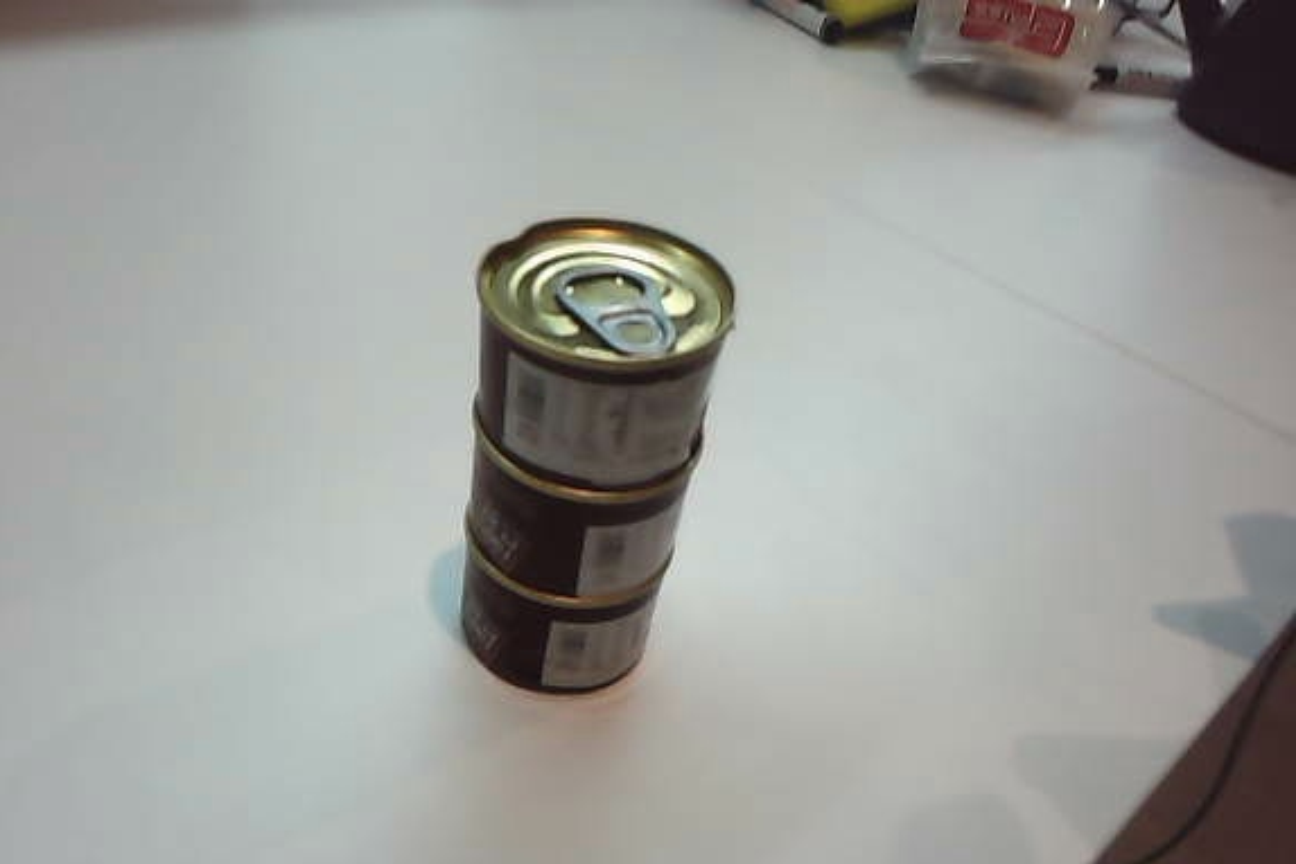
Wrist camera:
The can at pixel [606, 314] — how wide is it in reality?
Looks like 4.8 cm.
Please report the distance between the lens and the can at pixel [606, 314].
Maybe 20.9 cm.
